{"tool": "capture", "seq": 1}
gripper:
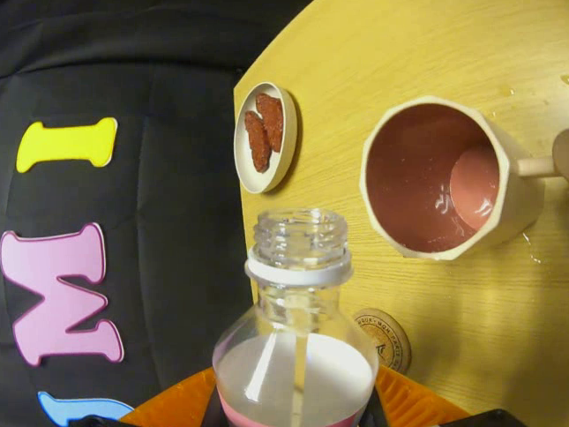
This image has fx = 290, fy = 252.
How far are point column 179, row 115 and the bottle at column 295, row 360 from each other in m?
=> Approx. 0.851 m.
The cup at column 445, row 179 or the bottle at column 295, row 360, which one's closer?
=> The bottle.
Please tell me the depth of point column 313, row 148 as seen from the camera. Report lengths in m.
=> Approx. 0.377 m.
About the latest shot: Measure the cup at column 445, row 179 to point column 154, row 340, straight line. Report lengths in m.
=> Approx. 0.661 m.
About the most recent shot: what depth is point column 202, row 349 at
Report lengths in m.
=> Approx. 0.589 m.
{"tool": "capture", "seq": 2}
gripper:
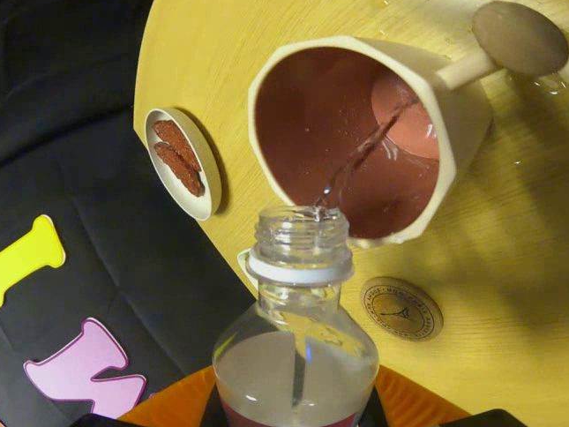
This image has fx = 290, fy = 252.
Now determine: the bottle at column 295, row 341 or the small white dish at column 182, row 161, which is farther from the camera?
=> The small white dish.
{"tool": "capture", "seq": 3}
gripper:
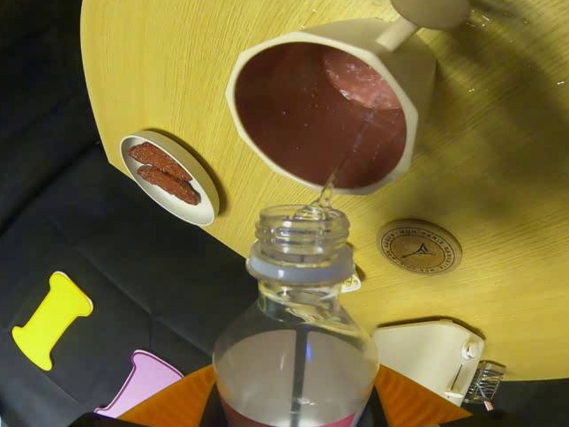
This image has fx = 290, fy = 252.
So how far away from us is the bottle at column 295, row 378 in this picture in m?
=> Approx. 0.076 m.
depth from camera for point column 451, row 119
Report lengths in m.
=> Approx. 0.168 m.
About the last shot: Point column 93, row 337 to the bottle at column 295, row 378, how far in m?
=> Approx. 0.726 m.
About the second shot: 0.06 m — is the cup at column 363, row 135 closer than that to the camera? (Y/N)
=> N.
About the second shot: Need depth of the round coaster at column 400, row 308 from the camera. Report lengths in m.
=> Approx. 0.256 m.
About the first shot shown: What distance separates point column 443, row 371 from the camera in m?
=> Approx. 0.194 m.
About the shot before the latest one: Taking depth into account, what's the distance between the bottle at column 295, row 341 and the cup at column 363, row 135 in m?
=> Approx. 0.130 m.
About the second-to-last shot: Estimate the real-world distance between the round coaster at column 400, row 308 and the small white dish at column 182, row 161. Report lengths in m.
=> Approx. 0.383 m.
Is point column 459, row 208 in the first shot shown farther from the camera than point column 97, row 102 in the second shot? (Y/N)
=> N.
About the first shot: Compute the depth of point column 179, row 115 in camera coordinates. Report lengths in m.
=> Approx. 0.768 m.
